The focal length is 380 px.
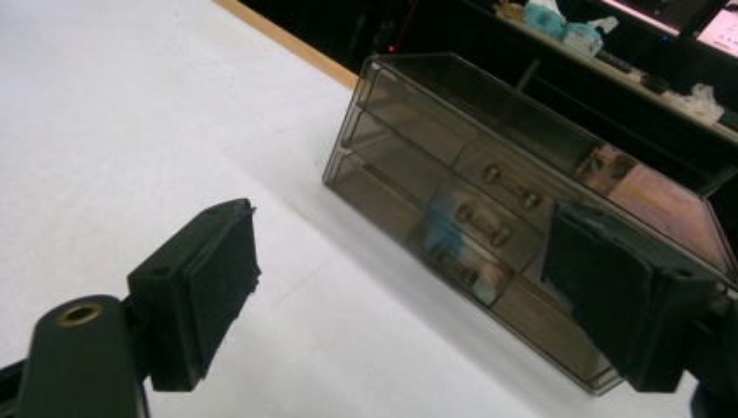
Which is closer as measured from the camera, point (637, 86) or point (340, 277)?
point (340, 277)

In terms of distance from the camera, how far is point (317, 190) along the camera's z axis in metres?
0.287

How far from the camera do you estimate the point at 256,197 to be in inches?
10.14

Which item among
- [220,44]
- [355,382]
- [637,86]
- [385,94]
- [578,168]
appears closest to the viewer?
[355,382]

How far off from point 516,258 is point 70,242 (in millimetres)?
241

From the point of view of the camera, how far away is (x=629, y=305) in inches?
2.87

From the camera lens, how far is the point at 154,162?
9.72 inches

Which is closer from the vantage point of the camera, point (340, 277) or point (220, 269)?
point (220, 269)

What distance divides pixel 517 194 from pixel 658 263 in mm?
150

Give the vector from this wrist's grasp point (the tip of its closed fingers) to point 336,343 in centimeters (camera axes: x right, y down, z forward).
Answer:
(-2.5, 6.4, 8.5)

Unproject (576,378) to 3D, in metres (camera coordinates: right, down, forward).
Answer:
(0.130, 0.106, 0.233)

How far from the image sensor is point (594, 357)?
0.222 m

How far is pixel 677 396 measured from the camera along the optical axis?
0.260 metres

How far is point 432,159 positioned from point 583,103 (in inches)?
59.80

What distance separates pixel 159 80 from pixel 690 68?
5.177 ft

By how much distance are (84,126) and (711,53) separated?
5.423ft

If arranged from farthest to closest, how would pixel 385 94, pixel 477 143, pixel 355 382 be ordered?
pixel 385 94, pixel 477 143, pixel 355 382

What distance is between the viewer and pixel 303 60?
50.2cm

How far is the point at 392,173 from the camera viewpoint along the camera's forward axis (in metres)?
0.257

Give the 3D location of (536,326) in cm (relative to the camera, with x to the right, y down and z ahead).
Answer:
(10.6, 7.4, 23.6)

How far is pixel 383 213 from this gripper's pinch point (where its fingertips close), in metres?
0.159

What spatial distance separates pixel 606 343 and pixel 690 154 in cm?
170.6

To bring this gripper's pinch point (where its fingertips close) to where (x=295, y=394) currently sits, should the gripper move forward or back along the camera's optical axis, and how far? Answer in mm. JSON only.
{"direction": "forward", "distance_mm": 59}

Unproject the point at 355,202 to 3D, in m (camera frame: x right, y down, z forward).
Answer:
(-0.009, -0.004, 0.283)

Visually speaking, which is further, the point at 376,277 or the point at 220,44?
the point at 220,44

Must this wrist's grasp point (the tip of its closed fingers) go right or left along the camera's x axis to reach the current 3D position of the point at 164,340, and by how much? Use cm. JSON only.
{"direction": "left", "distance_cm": 4.5}

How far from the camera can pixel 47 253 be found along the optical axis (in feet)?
0.584
